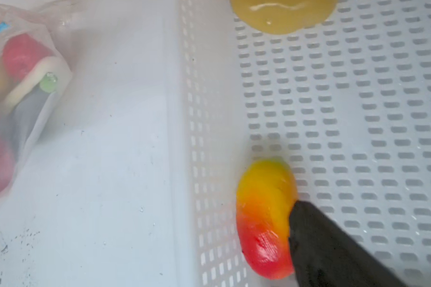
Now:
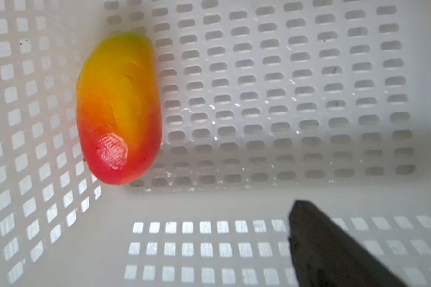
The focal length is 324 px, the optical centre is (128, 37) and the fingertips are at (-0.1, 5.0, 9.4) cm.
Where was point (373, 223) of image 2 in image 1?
out of view
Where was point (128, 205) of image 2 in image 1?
out of view
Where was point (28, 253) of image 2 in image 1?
out of view
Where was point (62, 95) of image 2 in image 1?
[226, 197]
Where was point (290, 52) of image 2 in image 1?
[409, 192]
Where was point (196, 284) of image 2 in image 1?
out of view
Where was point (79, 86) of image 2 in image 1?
[238, 192]
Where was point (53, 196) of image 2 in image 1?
[224, 273]
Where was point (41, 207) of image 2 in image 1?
[219, 277]
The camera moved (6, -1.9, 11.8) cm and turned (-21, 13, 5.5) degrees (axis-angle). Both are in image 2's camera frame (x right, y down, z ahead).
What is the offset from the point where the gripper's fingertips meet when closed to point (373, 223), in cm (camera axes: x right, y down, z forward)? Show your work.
In image 1: out of view, so can't triangulate
Estimated depth: about 17.6 cm
Right of the camera: about 13.3 cm
Down from the camera: about 9.5 cm
From the fingertips = (right, down, depth) - fingertips = (13.3, 9.5, 17.6) - (-0.1, 5.0, 9.4) = (13.4, 4.5, 8.2) cm
If I closed now, would that point be between the fingertips? no
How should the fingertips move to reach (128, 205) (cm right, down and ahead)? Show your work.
In image 1: out of view, so can't triangulate
Estimated depth: about 21.7 cm
Right of the camera: about 0.0 cm
Down from the camera: about 10.6 cm
From the fingertips = (right, down, depth) - fingertips = (0.0, 10.6, 21.7) - (-0.1, 5.0, 9.4) = (0.1, 5.6, 12.3) cm
If I closed now, would that point be between the fingertips? no
